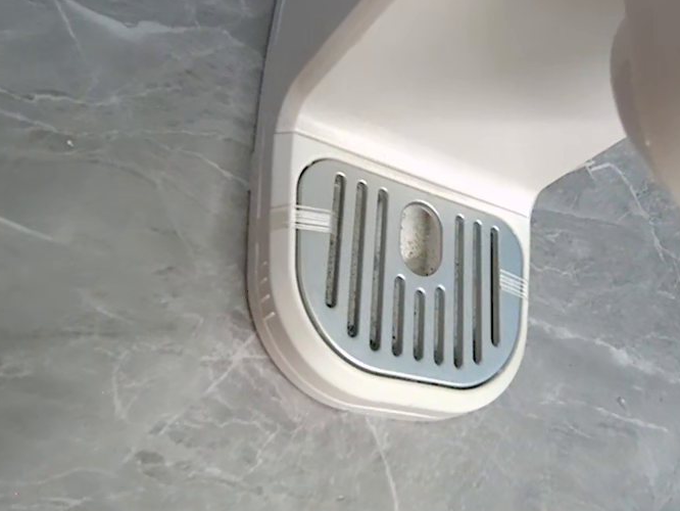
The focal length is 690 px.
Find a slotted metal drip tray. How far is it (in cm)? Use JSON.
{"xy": [410, 268], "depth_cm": 26.1}
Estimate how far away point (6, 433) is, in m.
0.19
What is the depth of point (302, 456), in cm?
23.9
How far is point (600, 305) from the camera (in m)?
0.35
